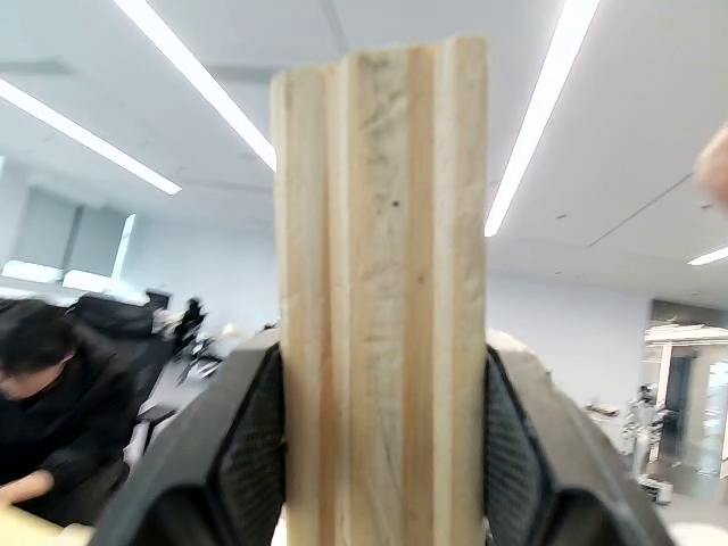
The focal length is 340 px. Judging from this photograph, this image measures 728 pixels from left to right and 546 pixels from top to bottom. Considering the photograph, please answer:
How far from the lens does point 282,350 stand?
7.7 cm

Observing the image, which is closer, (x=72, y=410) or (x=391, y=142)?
(x=391, y=142)

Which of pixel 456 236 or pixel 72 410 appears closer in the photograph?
pixel 456 236

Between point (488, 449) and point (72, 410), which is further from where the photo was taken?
point (72, 410)

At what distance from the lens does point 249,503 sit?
0.06 m

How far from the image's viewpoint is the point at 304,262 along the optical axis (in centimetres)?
7.6

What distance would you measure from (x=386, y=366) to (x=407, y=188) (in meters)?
0.04

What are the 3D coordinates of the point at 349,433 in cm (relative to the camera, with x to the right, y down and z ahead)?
(-0.6, 2.9, 7.4)

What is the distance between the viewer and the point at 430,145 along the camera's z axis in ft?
0.23

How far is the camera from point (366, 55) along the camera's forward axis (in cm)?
7.1

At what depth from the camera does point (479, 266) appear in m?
0.07

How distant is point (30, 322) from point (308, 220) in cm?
119.7

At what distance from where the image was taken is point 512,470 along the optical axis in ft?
0.20

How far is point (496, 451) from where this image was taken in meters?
0.07

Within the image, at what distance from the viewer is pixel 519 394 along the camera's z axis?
0.06 m

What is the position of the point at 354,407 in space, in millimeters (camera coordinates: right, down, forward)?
(-5, 23, 74)

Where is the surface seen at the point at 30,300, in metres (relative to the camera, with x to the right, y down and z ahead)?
(-0.927, 0.000, 0.918)

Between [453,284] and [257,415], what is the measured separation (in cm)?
4.6

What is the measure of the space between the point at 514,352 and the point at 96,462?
140.1 centimetres

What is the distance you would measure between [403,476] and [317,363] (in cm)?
2.9
